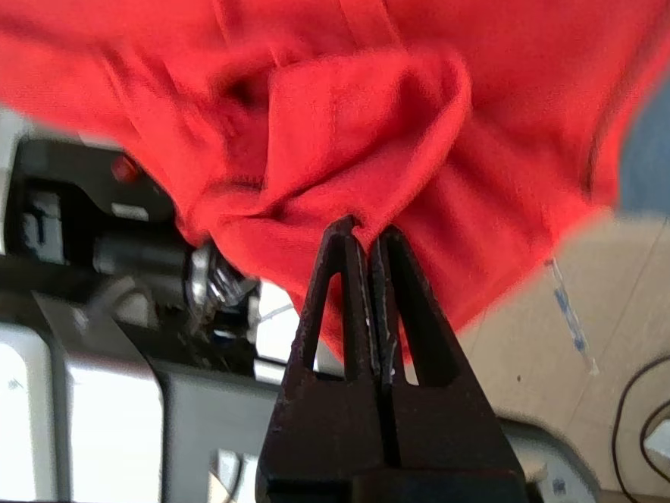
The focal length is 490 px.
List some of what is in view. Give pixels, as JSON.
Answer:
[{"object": "garment", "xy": [363, 125]}]

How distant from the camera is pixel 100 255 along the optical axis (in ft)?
2.074

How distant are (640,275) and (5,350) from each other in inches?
33.11

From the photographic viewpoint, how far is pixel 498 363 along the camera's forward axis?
2.881ft

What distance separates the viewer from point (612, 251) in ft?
2.506

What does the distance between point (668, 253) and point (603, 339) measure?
0.563 feet

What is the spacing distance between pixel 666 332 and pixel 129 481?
0.855m

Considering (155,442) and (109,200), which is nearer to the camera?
(155,442)

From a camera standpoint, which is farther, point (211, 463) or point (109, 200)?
point (109, 200)

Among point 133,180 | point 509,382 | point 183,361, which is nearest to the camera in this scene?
point 183,361

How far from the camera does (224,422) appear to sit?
10.11 inches

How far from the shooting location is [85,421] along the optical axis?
0.861 feet

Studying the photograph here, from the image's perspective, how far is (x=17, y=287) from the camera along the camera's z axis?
0.337m

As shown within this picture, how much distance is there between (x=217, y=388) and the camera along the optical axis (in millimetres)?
250

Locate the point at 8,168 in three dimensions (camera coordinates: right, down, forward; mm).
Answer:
(-376, -95, 544)

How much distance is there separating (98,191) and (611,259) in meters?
0.741

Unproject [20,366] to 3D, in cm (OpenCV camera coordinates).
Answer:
(-17.3, 6.3, 26.0)

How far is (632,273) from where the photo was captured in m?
0.778
